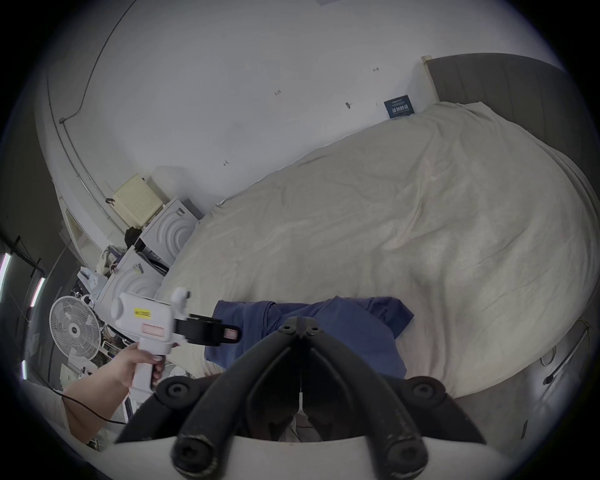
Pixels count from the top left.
**Question:** Tell me the distance from the camera to the spot at pixel (411,114). Answer in a sentence.
**Answer:** Looking through the camera, the spot at pixel (411,114) is about 79.0 cm away.

**Question:** So how far away from us is the spot at pixel (181,336) in this picture? Answer in a sentence.
**Answer:** From where the picture was taken, the spot at pixel (181,336) is about 21.5 cm away.

**Question:** I want to know how far the spot at pixel (344,257) is from the camera. Answer in a sentence.
**Answer:** Along the camera's viewing axis, the spot at pixel (344,257) is 34.5 cm out.

